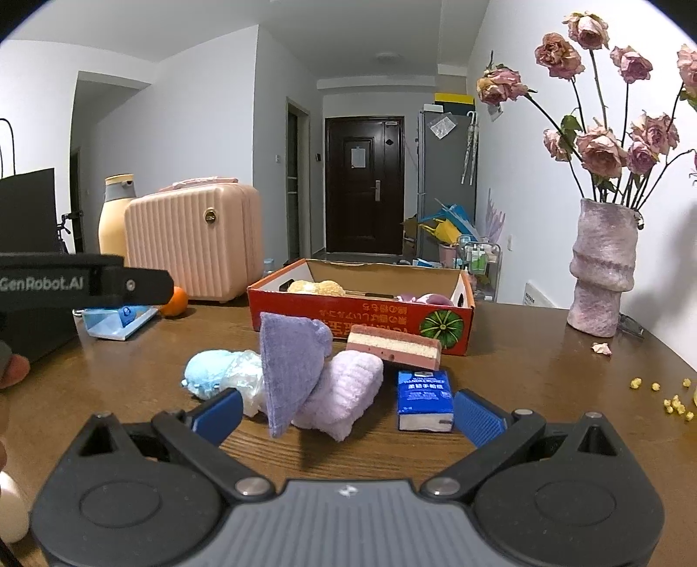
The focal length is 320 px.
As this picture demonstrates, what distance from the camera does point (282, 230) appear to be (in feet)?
11.24

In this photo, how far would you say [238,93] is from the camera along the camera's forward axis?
7.515 feet

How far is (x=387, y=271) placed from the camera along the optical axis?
2.072 feet

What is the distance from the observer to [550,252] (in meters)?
1.13

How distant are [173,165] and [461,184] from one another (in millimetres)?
2791

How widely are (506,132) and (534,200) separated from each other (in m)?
0.68

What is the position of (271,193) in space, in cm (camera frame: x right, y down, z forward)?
(-77.9, -121.1, 302.8)

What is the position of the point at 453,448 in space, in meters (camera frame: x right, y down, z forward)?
(0.092, 0.118, 0.261)

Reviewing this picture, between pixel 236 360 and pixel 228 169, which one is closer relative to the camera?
pixel 236 360

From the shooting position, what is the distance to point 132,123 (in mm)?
2511

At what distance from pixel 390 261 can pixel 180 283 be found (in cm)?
402.8

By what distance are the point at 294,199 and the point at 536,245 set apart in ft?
10.37

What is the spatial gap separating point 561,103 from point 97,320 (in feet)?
5.07

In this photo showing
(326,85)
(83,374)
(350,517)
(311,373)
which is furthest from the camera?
(326,85)

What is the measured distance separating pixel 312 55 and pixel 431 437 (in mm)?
4151

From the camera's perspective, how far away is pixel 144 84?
2283 mm

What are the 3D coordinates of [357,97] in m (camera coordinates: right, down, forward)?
(0.116, -3.184, 3.973)

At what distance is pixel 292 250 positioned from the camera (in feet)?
12.69

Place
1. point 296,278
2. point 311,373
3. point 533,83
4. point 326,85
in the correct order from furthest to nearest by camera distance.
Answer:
point 326,85 > point 533,83 > point 296,278 > point 311,373

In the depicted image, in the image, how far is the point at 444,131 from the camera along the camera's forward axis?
2.54 meters

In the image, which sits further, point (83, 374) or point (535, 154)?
point (535, 154)

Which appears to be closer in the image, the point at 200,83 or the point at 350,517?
the point at 350,517

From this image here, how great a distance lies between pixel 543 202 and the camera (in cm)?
118.2
